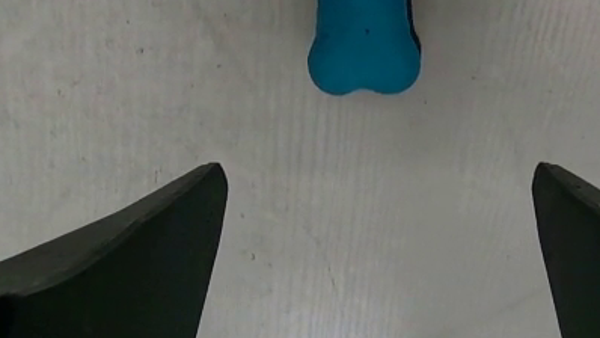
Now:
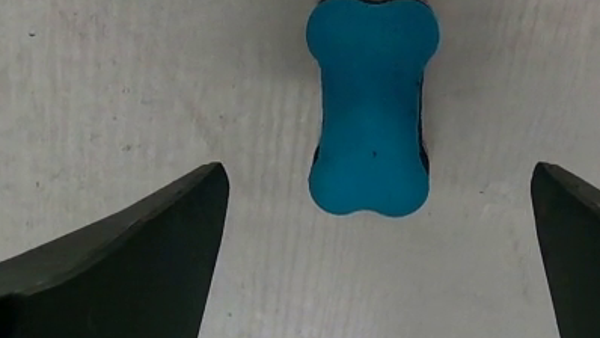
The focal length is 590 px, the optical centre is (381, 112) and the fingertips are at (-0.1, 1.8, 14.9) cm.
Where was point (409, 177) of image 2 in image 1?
[401, 53]
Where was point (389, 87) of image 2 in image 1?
out of view
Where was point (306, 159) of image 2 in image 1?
[305, 48]
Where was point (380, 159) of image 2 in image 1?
[373, 36]
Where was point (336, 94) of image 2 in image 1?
out of view
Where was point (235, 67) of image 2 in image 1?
out of view
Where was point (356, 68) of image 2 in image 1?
out of view
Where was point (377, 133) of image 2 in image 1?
[369, 11]
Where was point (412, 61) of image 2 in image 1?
out of view
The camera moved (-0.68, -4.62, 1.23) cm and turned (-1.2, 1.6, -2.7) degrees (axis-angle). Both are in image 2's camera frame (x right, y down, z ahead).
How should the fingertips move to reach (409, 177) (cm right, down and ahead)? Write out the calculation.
In image 1: (401, 53)
Lens distortion: small
Corrected for the turn = (401, 53) rotated by (1.2, -1.6, 2.7) degrees = (388, 41)
Disparity in y = 41 - 177 = -136 px
Pixels from centre = 41 - 112 = -71 px
Depth = (focal length * move down - pixels from centre * move ahead) / disparity = (590 * (-4.62) - (-71) * 1.23) / (-136) = (-2725.8 - (-87.33)) / (-136) = -2638.47 / (-136) = 19.4 cm
Right of the camera = (x - centre x) * depth / focal length = (409 - 381) * 19.4 / 590 = 0.9 cm
Down from the camera = (y - centre y) * depth / focal length = (177 - 112) * 19.4 / 590 = 2.1 cm
From the fingertips = (right, down, depth) - fingertips = (0.9, 2.1, 19.4) - (-0.1, 1.8, 14.9) = (1.0, 0.3, 4.5) cm
Would closing now pinch that exact spot? no
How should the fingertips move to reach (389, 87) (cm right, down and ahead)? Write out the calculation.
In image 1: out of view, so can't triangulate
Depth ~ 18.0 cm
Right of the camera = (x - centre x) * depth / focal length = (389 - 381) * 18.0 / 590 = 0.2 cm
Down from the camera = (y - centre y) * depth / focal length = (87 - 112) * 18.0 / 590 = -0.8 cm
From the fingertips = (right, down, depth) - fingertips = (0.2, -0.8, 18.0) - (-0.1, 1.8, 14.9) = (0.3, -2.6, 3.1) cm
Would closing now pinch that exact spot? no
